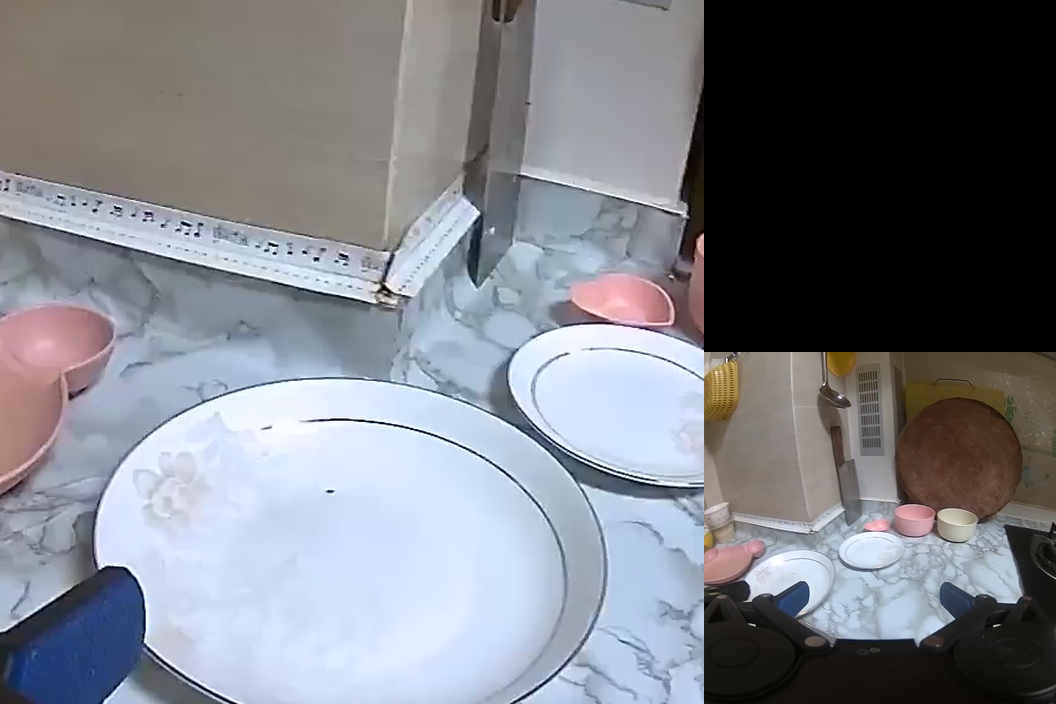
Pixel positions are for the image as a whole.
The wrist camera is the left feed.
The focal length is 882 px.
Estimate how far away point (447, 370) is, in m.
0.513
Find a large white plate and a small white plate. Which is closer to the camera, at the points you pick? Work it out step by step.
Large white plate: at (349, 549), depth ≈ 37.7 cm
Small white plate: at (642, 403), depth ≈ 50.2 cm
Compare the depths: 37.7 < 50.2
Closer: large white plate
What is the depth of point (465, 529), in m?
0.392
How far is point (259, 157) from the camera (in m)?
0.460
